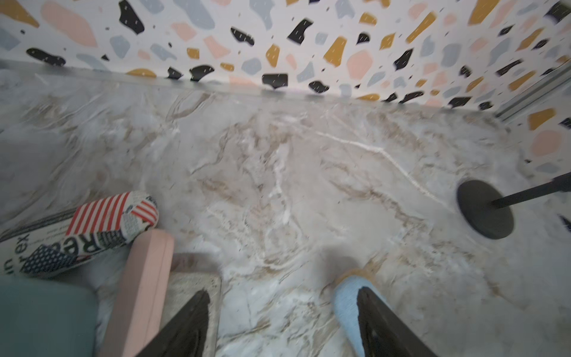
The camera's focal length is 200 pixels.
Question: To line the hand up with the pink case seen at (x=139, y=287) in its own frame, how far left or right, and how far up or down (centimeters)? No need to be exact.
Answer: To line the gripper up with the pink case seen at (x=139, y=287) in its own frame, it should move 14 cm to the left and 8 cm down.

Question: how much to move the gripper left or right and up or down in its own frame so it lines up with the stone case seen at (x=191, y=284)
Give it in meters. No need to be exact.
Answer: To center the stone case seen at (x=191, y=284) on the tool axis, the gripper moves 0.10 m to the left and 0.11 m down.

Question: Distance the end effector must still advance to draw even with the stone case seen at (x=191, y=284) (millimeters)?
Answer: It's 92 mm.

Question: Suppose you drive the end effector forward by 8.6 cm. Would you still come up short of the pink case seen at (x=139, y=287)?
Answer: No.

